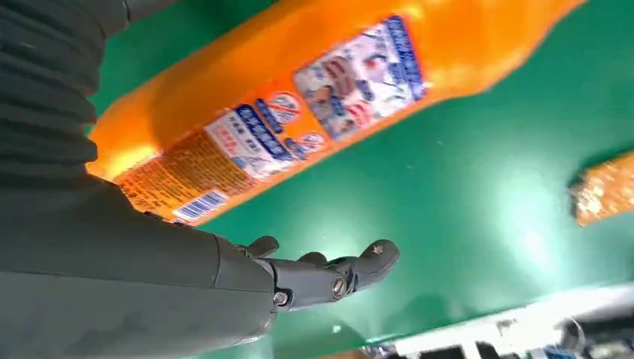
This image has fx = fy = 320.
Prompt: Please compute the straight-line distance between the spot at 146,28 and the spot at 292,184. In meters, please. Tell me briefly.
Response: approx 0.171 meters

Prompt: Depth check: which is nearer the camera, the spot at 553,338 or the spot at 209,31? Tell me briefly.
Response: Should be the spot at 209,31.

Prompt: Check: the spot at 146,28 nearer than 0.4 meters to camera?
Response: yes

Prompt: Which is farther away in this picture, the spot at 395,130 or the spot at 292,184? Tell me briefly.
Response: The spot at 292,184.

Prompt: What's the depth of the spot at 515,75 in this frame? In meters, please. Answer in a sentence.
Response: It's about 0.227 meters away.

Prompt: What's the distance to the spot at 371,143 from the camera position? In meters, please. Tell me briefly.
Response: Somewhere near 0.272 meters.

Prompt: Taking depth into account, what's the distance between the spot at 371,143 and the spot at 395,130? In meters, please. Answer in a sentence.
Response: That's roughly 0.022 meters.

